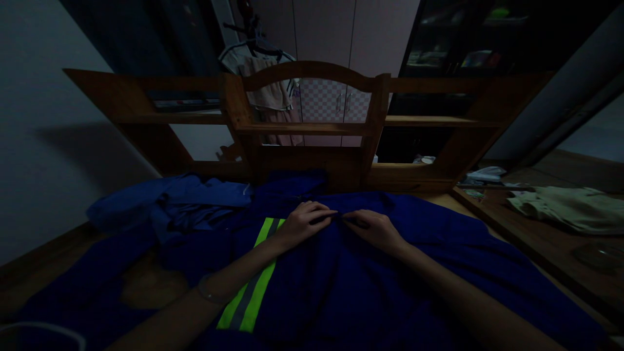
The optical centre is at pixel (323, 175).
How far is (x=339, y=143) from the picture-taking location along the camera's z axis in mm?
1702

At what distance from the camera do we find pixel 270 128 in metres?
0.39

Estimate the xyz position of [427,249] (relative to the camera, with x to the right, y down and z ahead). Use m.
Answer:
(0.198, 0.187, 0.289)

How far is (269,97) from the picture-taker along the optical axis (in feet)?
3.56

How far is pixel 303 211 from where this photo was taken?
0.952 ft

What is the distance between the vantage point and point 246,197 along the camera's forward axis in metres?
0.42

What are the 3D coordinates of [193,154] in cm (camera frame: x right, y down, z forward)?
(-74.8, -16.9, 87.0)

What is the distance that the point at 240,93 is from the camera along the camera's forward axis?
1.281 feet

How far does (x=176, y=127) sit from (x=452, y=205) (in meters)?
1.25

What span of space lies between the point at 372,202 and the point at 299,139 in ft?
4.34

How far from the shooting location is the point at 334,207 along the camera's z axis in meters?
0.37

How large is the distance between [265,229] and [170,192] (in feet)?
0.84

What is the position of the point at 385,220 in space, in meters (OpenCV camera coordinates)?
(0.111, 0.107, 0.273)

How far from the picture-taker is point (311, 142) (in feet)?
5.67

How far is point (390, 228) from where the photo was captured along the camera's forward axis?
0.27 meters

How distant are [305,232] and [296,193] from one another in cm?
14.0
